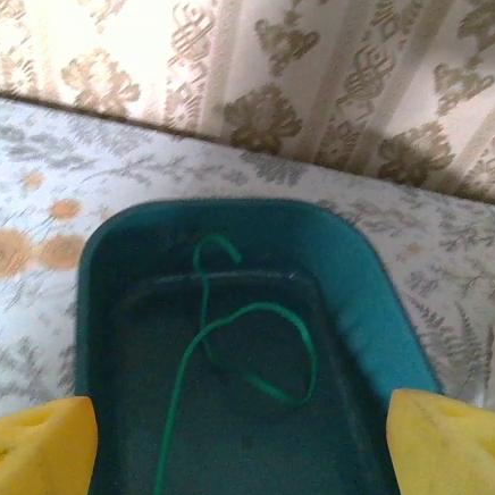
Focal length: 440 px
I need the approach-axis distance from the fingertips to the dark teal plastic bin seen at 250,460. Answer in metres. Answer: 0.092
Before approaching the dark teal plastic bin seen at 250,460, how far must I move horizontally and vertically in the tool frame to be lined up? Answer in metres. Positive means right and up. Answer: (0.007, -0.127)
